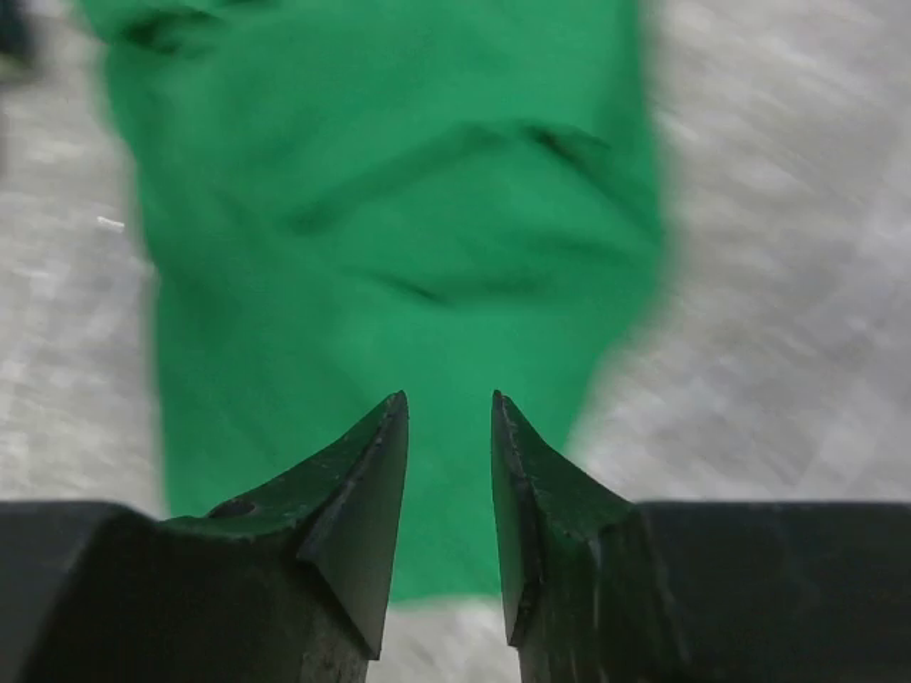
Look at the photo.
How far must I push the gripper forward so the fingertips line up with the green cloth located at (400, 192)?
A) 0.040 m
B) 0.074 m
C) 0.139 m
C
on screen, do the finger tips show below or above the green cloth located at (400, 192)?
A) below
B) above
A
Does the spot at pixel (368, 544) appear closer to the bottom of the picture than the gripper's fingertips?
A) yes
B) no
A
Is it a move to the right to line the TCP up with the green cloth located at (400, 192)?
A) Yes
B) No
B
